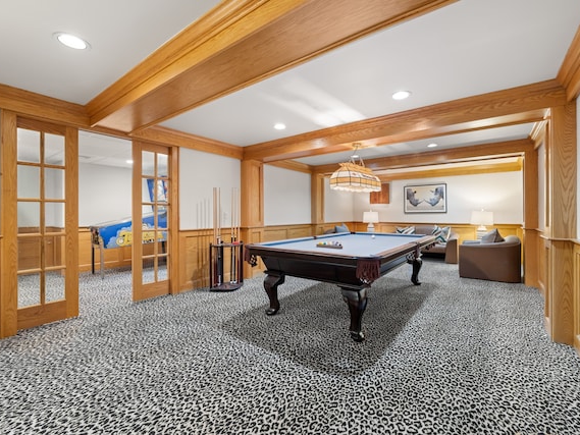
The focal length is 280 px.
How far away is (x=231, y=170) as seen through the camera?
499cm

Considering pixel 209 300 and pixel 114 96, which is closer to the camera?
pixel 114 96

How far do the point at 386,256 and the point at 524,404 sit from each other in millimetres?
1255

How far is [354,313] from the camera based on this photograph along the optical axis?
98.8 inches

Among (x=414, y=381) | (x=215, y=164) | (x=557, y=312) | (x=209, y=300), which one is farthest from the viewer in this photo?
(x=215, y=164)

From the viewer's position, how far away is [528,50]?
2032 mm

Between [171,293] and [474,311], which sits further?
[171,293]

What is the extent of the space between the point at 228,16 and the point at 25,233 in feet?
10.1

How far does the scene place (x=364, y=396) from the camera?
1.75m

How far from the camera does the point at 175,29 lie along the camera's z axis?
1.84 metres

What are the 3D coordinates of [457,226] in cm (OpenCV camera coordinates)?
(442, 24, 740)

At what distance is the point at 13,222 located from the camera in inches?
110

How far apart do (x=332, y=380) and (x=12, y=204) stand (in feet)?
11.0

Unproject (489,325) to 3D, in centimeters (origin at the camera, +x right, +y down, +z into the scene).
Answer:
(203, 109, 283)

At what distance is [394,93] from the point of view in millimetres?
2766

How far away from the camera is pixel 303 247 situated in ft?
10.9

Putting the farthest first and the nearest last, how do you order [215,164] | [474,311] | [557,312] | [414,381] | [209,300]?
1. [215,164]
2. [209,300]
3. [474,311]
4. [557,312]
5. [414,381]

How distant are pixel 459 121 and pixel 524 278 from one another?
3.15 m

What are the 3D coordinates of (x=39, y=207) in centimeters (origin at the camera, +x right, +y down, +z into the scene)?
(-272, -11, 311)

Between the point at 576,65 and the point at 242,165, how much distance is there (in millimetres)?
4272

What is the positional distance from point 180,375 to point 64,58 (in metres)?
2.52

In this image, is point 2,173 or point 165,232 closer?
point 2,173

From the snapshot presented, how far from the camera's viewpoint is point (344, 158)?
20.1 ft
